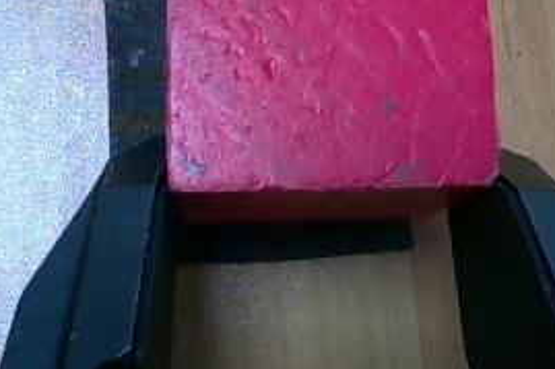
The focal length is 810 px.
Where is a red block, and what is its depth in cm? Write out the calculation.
Position in the image: (333, 95)
Opposite edges: (171, 53), (493, 50)
Span in the image = sqrt((493 - 171)^2 + (53 - 50)^2) = 322 px
Physical span: about 3.9 cm
Distance from the camera = focal length * physical span / span in the image = 810 * 3.9 / 322 = 9.8 cm
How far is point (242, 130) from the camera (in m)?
0.096
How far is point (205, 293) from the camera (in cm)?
13.1
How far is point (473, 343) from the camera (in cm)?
10.7
